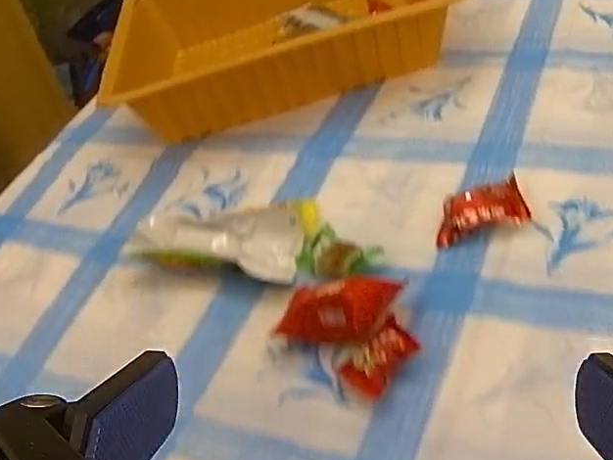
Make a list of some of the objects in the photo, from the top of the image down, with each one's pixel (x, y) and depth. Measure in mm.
- red candy packet: [466, 211]; 400 mm
- green candy packet: [324, 253]; 401 mm
- red candy packet: [351, 309]; 349 mm
- red candy packet: [368, 372]; 333 mm

